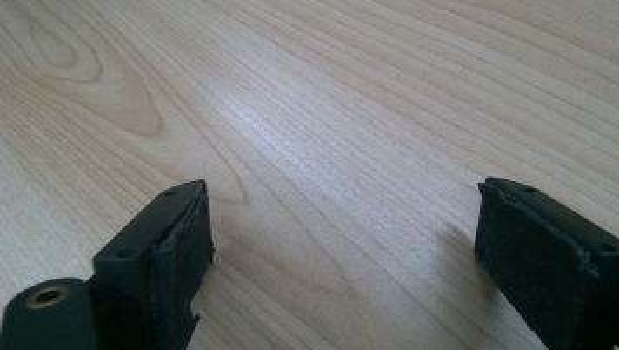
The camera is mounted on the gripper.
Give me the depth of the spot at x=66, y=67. 140 millimeters
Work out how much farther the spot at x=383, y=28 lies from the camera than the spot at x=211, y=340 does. 58 millimeters
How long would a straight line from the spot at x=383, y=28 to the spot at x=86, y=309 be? 137 millimeters
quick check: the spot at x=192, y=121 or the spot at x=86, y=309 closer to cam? the spot at x=86, y=309
